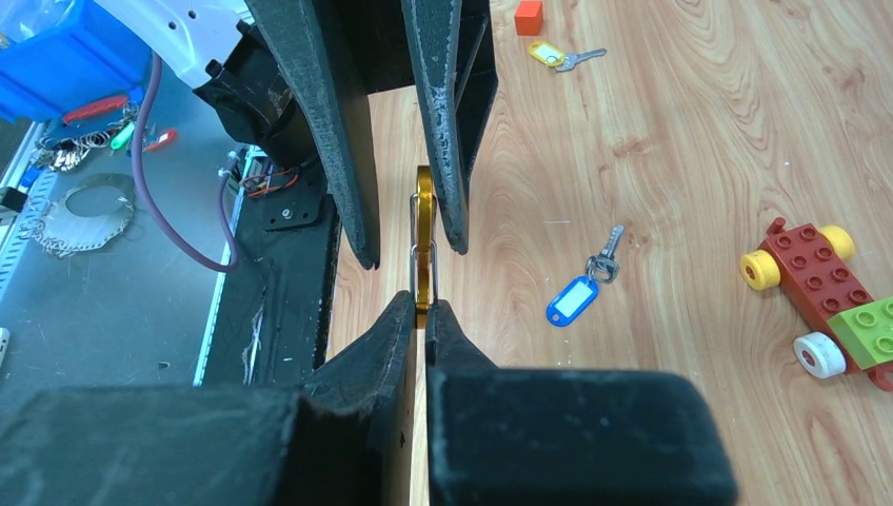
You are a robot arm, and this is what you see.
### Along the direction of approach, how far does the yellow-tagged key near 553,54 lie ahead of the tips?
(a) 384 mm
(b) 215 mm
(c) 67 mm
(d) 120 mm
a

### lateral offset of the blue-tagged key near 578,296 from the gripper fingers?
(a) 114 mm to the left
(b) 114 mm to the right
b

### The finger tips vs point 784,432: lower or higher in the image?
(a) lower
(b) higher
b

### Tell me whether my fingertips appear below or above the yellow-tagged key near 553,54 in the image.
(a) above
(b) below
b

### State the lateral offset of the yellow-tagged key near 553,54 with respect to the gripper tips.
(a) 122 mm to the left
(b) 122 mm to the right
b

